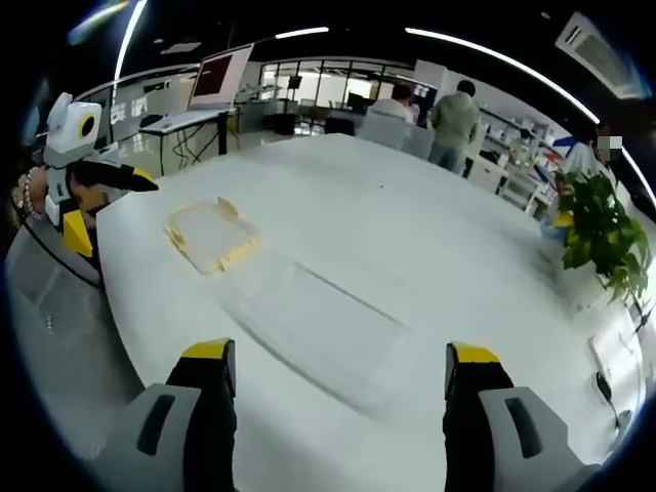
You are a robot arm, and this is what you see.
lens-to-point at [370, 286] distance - 269 millimetres
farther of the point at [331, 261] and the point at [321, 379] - The point at [331, 261]
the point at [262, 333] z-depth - 196 millimetres
